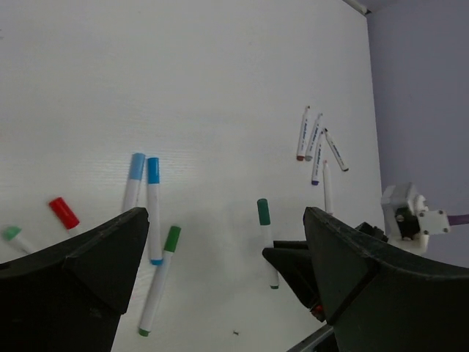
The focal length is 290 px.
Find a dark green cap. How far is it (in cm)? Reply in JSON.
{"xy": [173, 236], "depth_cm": 33.9}
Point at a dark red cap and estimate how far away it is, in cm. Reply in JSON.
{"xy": [59, 207], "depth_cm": 26.2}
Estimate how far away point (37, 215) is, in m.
0.26
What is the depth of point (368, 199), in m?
0.69
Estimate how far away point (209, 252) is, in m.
0.38
